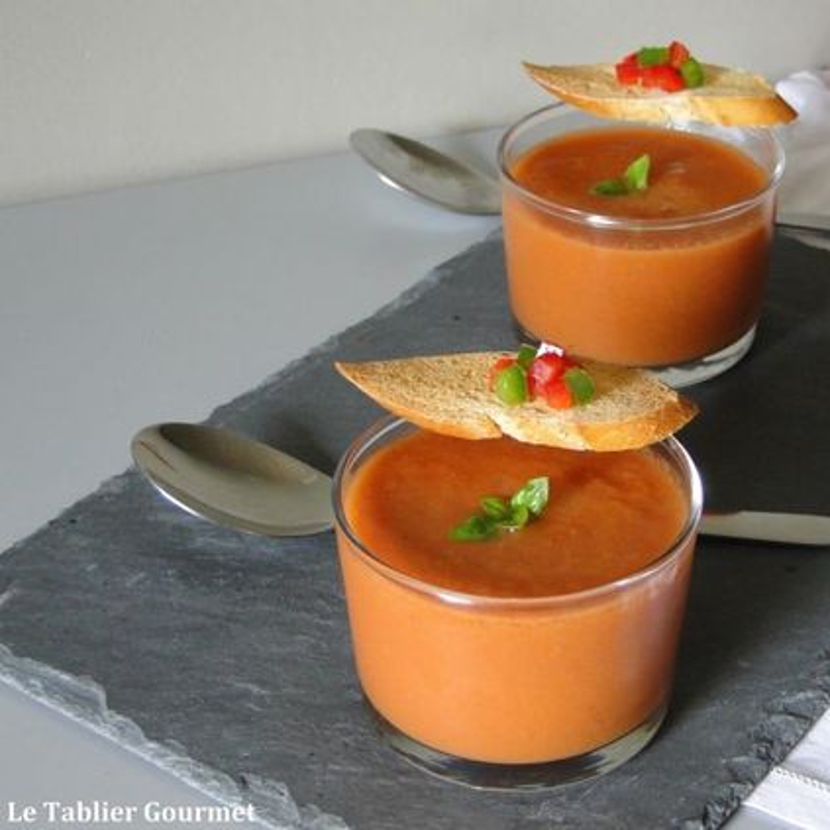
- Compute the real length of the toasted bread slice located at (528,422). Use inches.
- 3.3 inches
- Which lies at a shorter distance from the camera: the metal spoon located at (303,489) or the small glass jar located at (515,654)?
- The small glass jar
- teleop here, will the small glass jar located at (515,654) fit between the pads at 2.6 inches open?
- No
